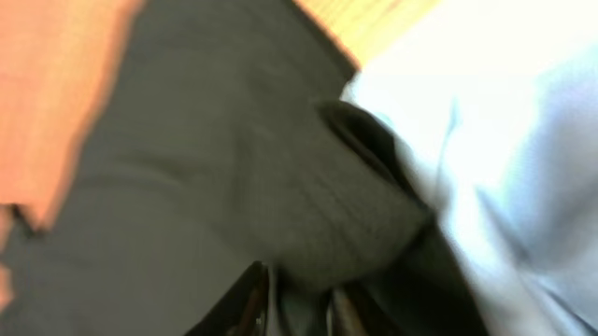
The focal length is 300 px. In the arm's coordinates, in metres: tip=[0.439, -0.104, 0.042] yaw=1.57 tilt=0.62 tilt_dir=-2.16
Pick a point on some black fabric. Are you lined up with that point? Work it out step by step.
Black fabric: pixel (220, 183)
Going straight down, the gripper lands at: (355, 231)
Offset right in the picture ≈ -0.087 m
Offset up in the picture ≈ 0.015 m
Picture right, in the arm's axes = (cos(yaw), sin(yaw)) = (cos(1.57), sin(1.57)) = (0.001, 1.000)
Picture up, in the arm's axes = (-sin(yaw), cos(yaw)) = (-1.000, 0.001)
Move = offset right * picture right + offset up * picture up = -0.087 * (0.001, 1.000) + 0.015 * (-1.000, 0.001) = (-0.015, -0.087) m
Target = tip + move = (0.439, -0.104) + (-0.015, -0.087) = (0.424, -0.191) m
Length of the move = sqrt((-0.015)^2 + (-0.087)^2) = 0.088 m
Lined up (within 0.02 m)? 0.088 >= 0.02, so no
